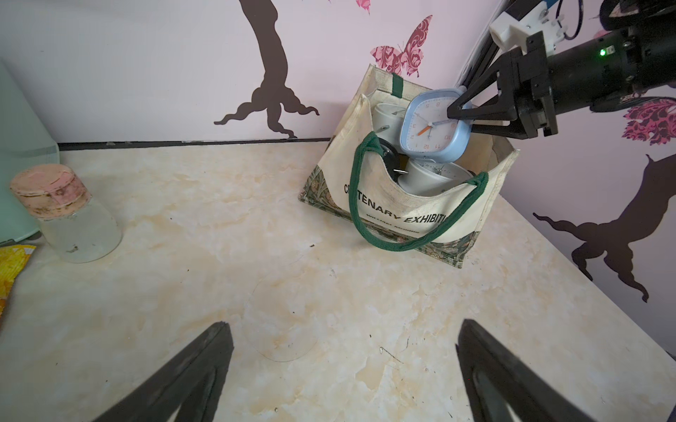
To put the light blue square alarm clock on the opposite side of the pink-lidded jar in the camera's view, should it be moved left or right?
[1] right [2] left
[2]
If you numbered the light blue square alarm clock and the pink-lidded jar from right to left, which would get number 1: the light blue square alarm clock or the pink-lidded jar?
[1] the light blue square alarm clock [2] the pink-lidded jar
[1]
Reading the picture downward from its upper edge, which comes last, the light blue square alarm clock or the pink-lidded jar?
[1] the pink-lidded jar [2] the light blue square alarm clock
[1]
